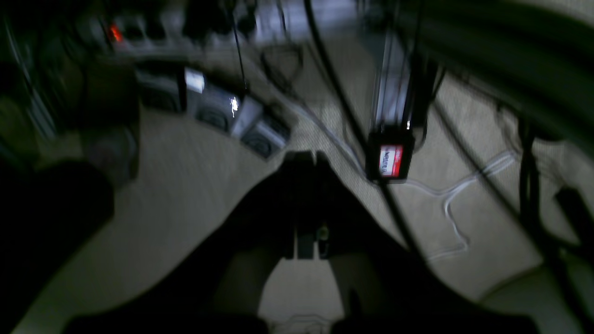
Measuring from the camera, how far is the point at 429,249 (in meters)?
0.958

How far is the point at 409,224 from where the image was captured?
89.1 centimetres

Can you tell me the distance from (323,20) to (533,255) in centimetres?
112.9

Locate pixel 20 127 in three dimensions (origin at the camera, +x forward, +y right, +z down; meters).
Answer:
(0.604, -0.692, -0.103)

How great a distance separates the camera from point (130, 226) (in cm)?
85.9

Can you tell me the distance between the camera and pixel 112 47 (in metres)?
0.459

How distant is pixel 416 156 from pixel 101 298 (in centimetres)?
139.7

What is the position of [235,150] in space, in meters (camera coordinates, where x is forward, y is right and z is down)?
(0.677, -0.177, -0.053)

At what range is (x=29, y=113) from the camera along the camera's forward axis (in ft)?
1.837

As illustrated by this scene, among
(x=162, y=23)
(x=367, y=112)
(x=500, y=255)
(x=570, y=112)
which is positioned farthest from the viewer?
(x=500, y=255)

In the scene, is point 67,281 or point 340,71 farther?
point 67,281

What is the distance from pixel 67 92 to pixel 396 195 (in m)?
0.924

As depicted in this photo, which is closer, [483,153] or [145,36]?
[145,36]

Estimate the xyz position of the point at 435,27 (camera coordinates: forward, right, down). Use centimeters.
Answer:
(29.0, 15.5, -16.5)

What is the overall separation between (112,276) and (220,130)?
86.9 centimetres

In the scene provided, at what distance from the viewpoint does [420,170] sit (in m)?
0.754

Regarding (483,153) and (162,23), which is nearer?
(162,23)

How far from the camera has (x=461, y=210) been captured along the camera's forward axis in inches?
32.78

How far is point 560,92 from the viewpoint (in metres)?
0.153

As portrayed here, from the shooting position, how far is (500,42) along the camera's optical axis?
201 mm

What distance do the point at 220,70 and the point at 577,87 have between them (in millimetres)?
572

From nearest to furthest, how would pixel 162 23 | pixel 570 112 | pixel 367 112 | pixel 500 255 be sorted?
pixel 570 112
pixel 162 23
pixel 367 112
pixel 500 255

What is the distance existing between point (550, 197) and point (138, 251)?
1.401 meters
